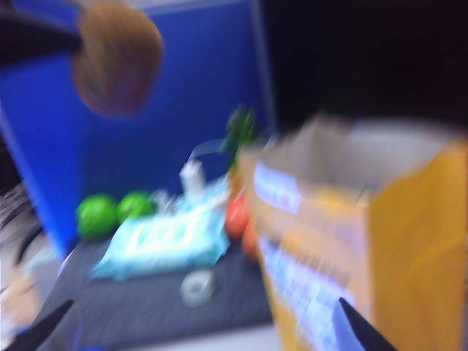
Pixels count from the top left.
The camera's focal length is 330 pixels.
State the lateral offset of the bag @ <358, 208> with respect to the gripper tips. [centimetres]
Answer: Right 7 cm.
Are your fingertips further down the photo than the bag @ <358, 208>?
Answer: Yes.
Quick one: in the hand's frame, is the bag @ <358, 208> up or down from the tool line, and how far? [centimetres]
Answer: Down 3 cm.
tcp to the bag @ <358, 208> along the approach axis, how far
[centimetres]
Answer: 9 cm.
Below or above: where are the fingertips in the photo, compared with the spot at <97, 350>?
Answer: Above.
